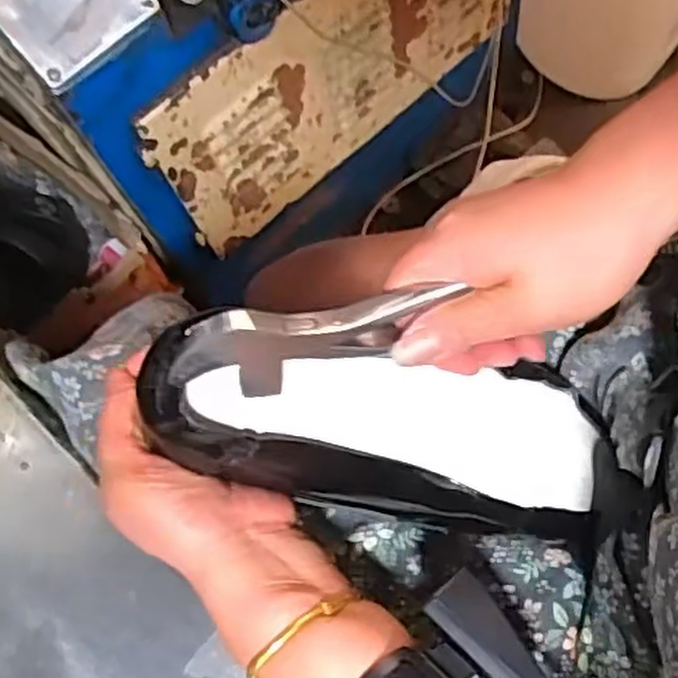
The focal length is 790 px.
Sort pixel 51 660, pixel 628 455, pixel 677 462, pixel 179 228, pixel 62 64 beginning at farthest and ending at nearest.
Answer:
pixel 179 228 > pixel 62 64 > pixel 51 660 > pixel 628 455 > pixel 677 462

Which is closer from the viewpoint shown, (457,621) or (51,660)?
(457,621)

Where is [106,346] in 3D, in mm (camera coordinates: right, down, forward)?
(-138, 8, 507)

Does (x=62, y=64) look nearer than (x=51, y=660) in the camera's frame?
No

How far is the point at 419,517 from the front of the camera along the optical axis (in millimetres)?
400

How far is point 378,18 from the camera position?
1.008 m

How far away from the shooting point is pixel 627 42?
1347 millimetres

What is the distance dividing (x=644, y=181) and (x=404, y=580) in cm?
23.1

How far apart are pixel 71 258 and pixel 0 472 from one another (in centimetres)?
59.5

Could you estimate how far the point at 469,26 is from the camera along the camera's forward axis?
1.167 m

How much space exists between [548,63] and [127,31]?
87.0 cm

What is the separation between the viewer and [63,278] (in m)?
1.039

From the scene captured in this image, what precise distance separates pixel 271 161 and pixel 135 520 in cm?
76.3

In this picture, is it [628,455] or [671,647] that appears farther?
[628,455]

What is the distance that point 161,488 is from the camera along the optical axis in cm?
35.7

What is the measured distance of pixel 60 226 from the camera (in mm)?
1100

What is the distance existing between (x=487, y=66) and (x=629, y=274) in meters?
1.067

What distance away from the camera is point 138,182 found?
0.925m

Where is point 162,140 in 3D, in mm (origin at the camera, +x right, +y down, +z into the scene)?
(-179, -203, 908)

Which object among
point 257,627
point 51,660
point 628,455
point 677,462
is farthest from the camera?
point 51,660

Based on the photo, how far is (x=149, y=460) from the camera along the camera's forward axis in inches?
14.39

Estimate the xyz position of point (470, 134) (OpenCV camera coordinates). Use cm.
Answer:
(22.8, -33.6, 136.5)

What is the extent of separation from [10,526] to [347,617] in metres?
0.277
